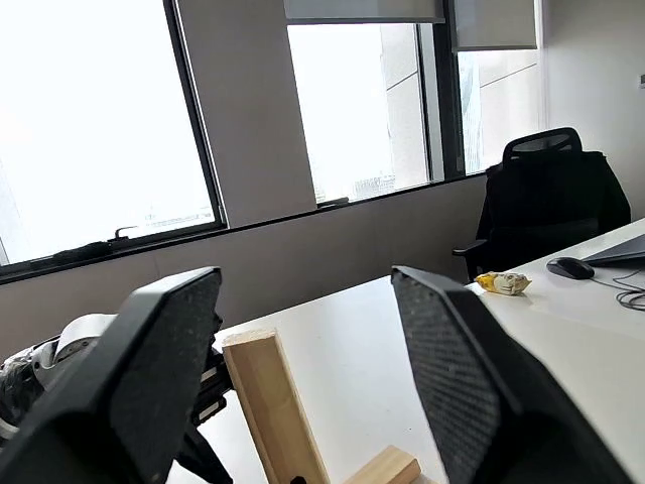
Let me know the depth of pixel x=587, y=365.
16.8 inches, roughly.
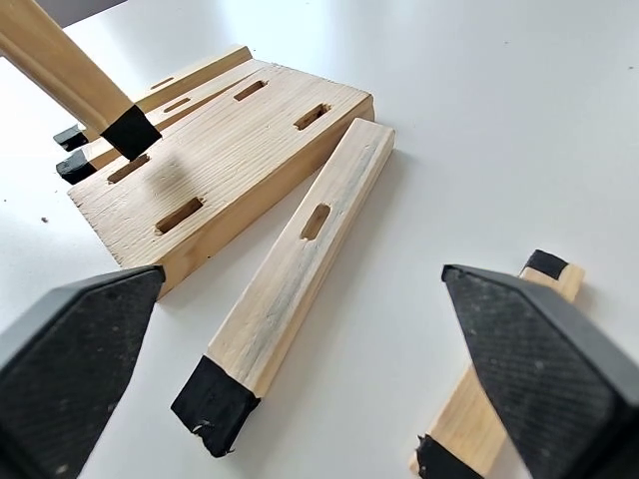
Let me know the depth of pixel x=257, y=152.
8.8 inches, roughly.
